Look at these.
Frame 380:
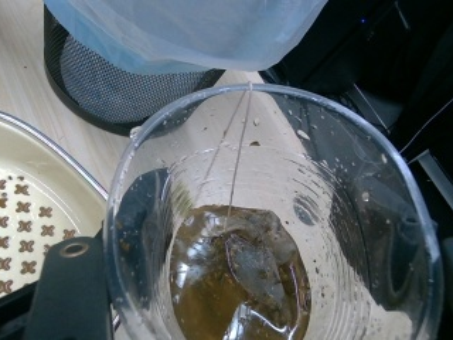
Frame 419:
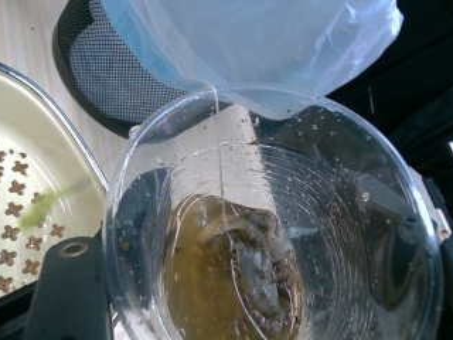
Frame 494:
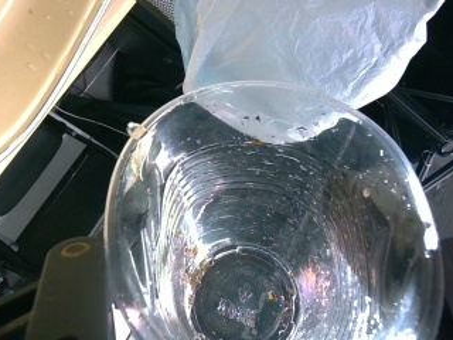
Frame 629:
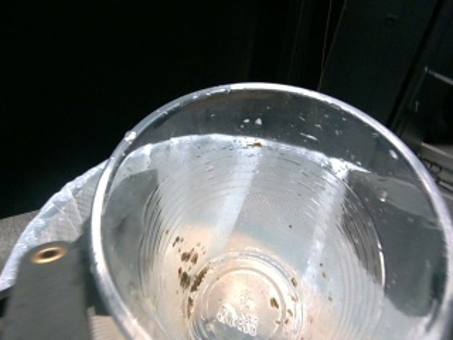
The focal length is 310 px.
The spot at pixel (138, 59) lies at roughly 109 centimeters from the camera.
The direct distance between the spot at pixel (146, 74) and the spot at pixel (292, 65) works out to 68 centimeters.
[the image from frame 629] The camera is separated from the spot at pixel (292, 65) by 143 centimeters.
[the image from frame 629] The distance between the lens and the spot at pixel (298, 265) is 14 centimeters.
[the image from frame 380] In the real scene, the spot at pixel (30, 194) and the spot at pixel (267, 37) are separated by 19 centimeters, point to point.
